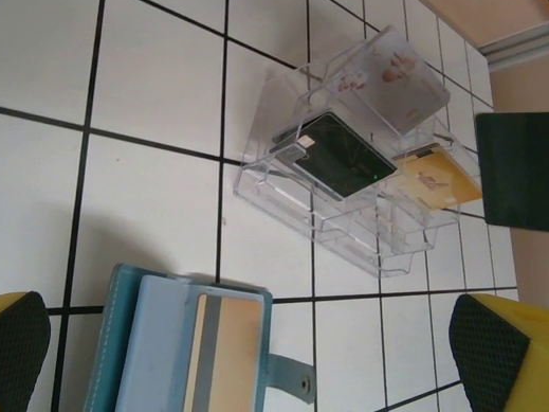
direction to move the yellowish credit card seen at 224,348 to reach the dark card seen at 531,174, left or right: right
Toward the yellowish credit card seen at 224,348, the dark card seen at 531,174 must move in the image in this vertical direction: down.
